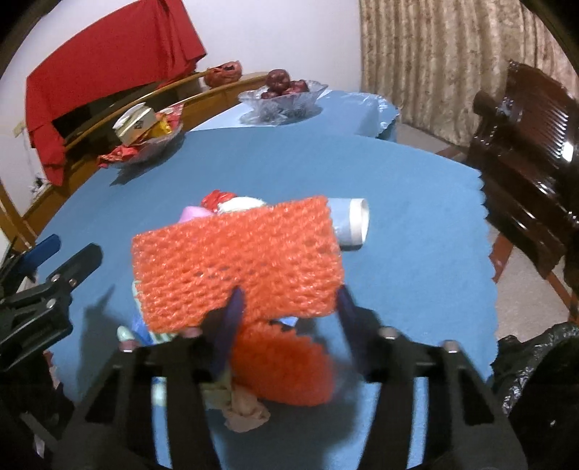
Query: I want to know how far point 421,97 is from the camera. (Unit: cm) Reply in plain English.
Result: Depth: 146.9cm.
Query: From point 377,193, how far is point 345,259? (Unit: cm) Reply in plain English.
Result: Approximately 12.9cm.
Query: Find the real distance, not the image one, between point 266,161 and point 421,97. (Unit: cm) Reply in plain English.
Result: Best guess: 199.6cm.
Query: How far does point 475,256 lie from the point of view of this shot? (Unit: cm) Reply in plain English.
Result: About 21.3cm.
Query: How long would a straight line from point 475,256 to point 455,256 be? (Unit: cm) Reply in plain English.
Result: That's roughly 3.6cm.
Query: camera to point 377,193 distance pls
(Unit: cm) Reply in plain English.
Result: The depth is 30.4cm.
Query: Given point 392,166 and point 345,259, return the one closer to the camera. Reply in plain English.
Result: Going with point 345,259.
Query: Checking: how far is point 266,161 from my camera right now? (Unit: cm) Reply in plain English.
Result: It's 40.6cm away.
